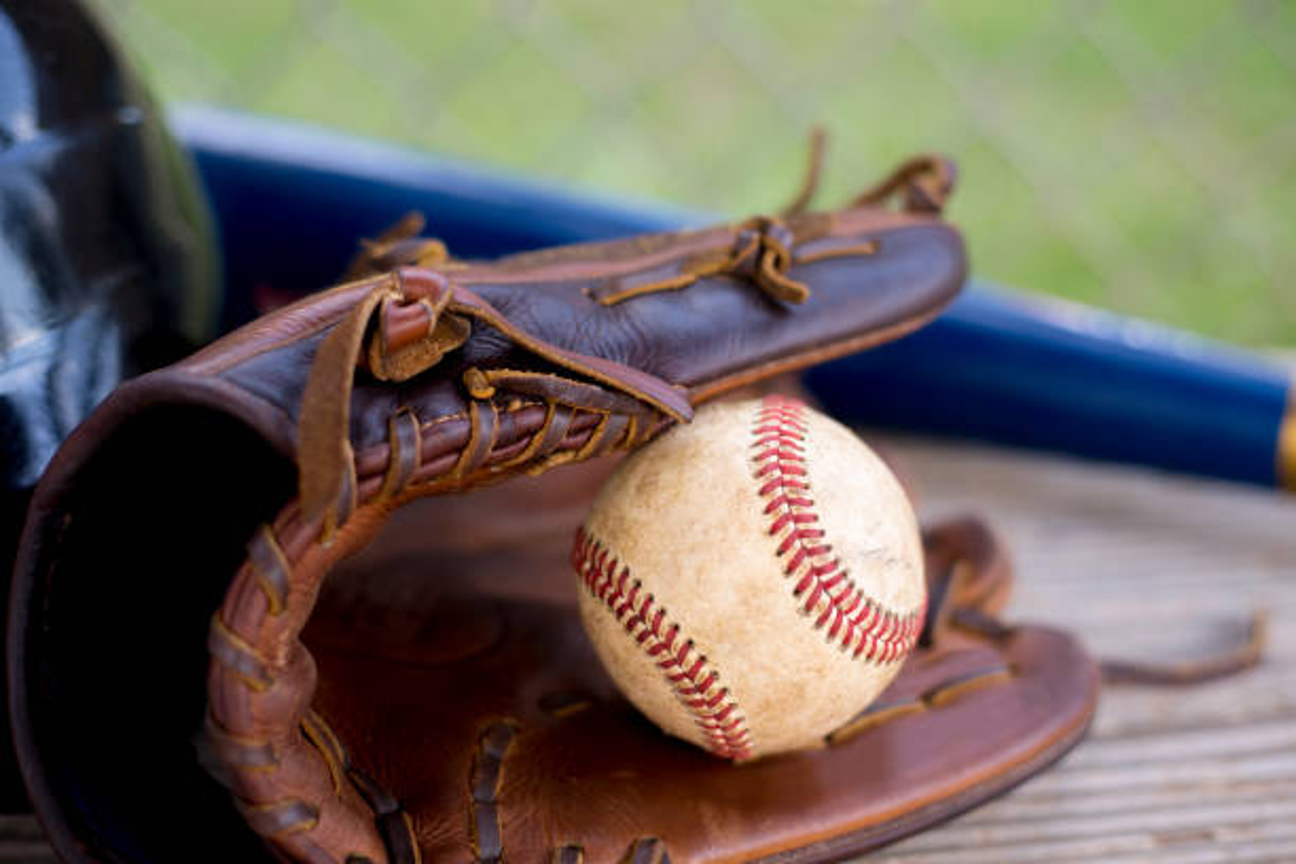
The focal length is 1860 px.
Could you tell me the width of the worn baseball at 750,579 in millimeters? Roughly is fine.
74 mm
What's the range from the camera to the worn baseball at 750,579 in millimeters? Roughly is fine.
374 mm
